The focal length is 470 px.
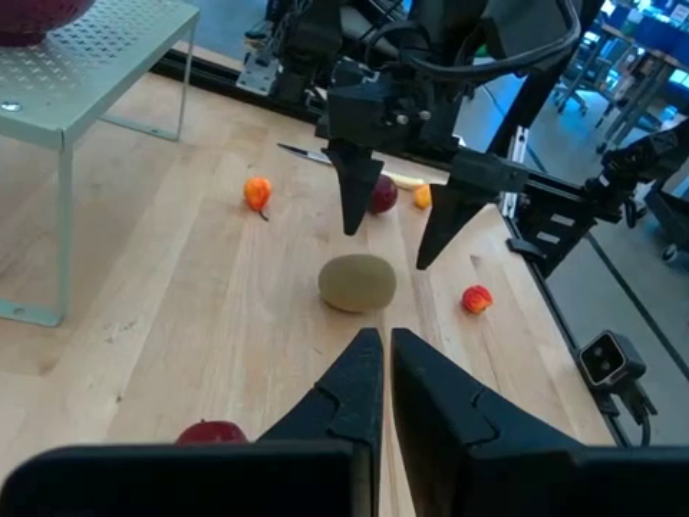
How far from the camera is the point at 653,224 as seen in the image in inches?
148.10

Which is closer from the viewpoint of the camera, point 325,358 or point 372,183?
point 325,358

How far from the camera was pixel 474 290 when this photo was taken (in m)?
0.503

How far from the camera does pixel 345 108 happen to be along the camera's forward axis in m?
0.326

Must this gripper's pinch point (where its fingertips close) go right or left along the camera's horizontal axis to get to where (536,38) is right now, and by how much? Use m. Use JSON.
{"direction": "right", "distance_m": 0.103}

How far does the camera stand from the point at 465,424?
63 millimetres

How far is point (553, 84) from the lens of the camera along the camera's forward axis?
723 millimetres

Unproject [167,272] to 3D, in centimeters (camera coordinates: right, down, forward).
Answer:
(-15.3, 1.2, 39.9)

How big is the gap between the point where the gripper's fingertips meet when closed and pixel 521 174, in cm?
26.2

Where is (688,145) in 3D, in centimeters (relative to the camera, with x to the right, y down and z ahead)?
(54.9, -18.0, 74.3)

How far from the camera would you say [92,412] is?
0.287 m

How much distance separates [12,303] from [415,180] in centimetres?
51.8

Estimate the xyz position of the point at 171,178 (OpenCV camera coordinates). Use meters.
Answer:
(-0.189, -0.087, 0.504)

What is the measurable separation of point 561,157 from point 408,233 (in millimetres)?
3482

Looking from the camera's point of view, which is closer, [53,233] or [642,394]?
[53,233]

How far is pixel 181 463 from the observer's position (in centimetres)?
3.5

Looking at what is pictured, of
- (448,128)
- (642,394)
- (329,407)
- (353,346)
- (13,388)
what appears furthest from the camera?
(642,394)

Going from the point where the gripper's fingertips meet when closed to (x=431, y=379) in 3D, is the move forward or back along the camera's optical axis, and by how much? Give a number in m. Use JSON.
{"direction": "back", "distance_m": 0.032}

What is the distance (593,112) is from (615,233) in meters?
1.983

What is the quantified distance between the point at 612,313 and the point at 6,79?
274.8 centimetres

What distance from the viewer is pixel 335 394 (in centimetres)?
7.2

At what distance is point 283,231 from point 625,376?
1.208 feet

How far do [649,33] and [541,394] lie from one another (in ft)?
15.340

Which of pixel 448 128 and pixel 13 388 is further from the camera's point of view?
pixel 448 128

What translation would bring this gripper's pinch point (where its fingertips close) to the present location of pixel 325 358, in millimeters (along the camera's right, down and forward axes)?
(-25, 63, 279)

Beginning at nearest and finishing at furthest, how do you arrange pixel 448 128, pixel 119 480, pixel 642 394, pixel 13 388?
1. pixel 119 480
2. pixel 13 388
3. pixel 448 128
4. pixel 642 394

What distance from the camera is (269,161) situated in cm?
60.4
